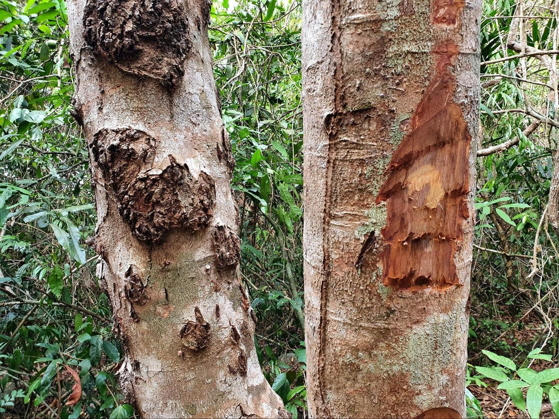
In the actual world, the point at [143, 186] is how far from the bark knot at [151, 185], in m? 0.011 meters
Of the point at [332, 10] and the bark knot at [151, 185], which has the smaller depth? The point at [332, 10]
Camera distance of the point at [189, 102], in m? 0.711 meters
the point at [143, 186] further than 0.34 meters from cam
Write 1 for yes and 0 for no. 1
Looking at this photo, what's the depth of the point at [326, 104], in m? 0.590 meters
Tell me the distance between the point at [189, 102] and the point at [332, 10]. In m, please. 0.264 meters
